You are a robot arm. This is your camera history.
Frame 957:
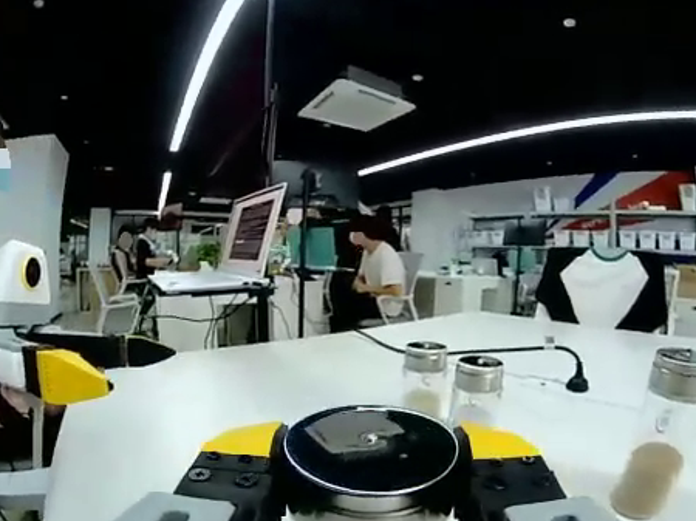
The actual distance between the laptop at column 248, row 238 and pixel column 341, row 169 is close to 1.51 m.
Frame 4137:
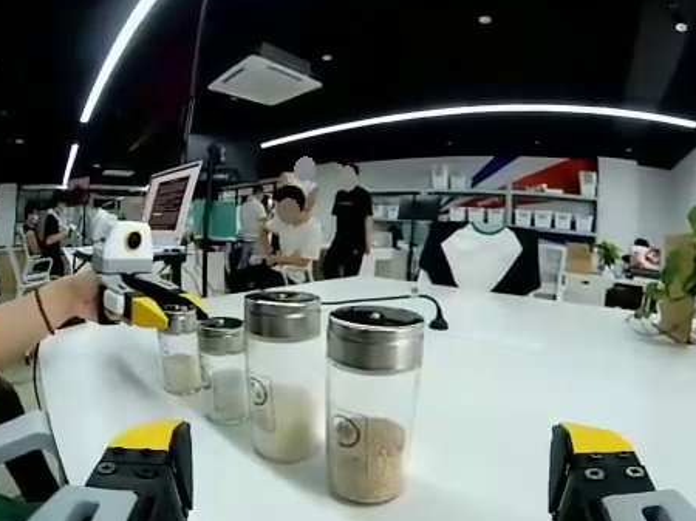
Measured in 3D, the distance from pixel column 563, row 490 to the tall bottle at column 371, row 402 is 0.11 m.
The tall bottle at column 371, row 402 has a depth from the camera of 0.16 m.
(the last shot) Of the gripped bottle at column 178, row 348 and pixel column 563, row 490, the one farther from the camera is the gripped bottle at column 178, row 348.
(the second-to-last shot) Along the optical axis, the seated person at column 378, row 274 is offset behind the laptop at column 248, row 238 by 1.54 m.
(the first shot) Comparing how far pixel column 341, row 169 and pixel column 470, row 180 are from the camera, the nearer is pixel column 341, row 169.
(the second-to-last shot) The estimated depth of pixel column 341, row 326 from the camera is 2.52 m.
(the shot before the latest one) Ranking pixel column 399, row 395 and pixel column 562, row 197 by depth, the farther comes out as pixel column 562, row 197.
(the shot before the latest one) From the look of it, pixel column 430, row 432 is 0.09 m from the camera.
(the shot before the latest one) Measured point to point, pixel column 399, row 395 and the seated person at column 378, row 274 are 2.01 m apart.
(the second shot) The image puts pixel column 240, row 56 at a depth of 2.50 m.
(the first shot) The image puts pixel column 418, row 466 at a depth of 0.07 m.
